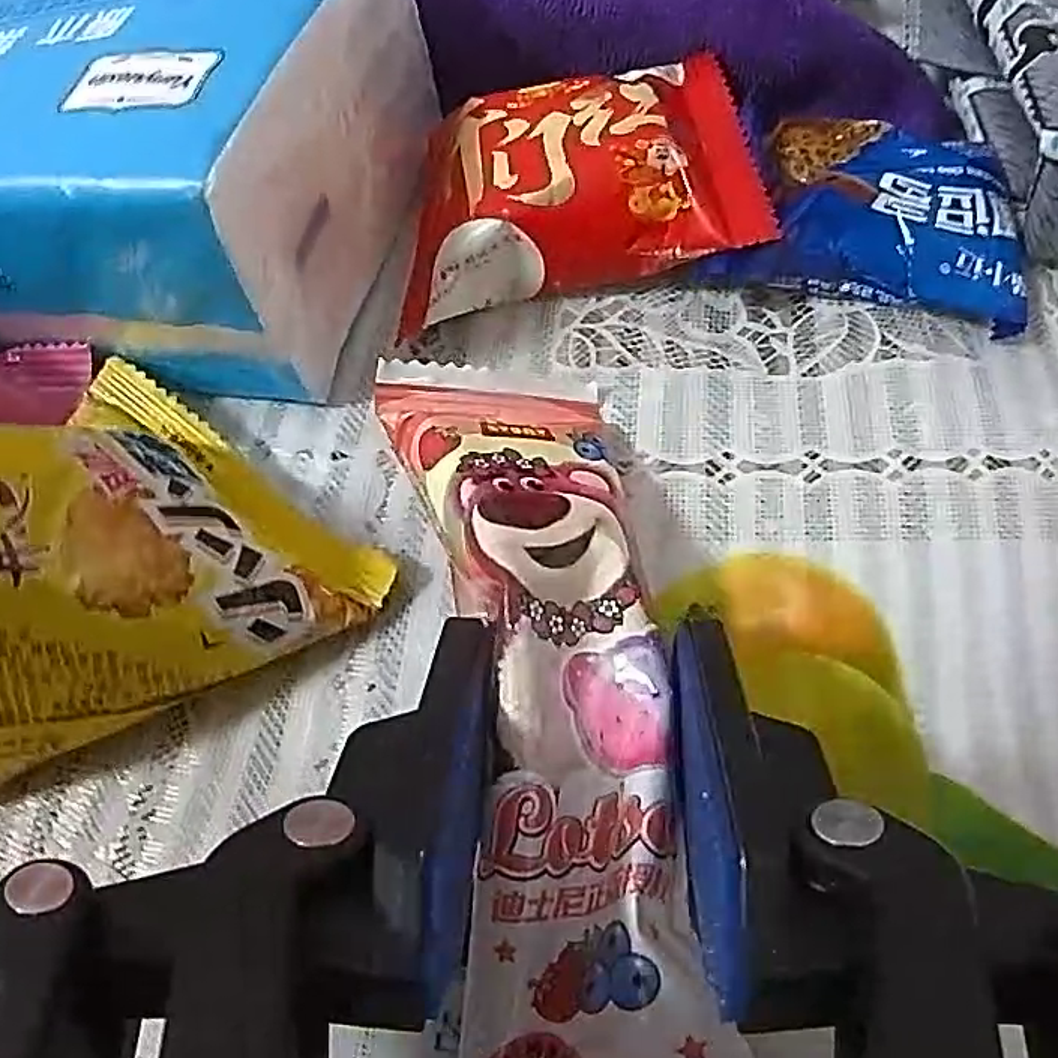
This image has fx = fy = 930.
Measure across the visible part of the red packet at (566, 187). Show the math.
Real size ~ 6.4 cm
Edge pixels: (418, 223), (751, 144)
Size in the image = sqrt((751 - 418)**2 + (223 - 144)**2) = 342 px
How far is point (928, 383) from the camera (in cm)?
15.5
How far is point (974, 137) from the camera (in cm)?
18.8
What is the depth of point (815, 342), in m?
0.164
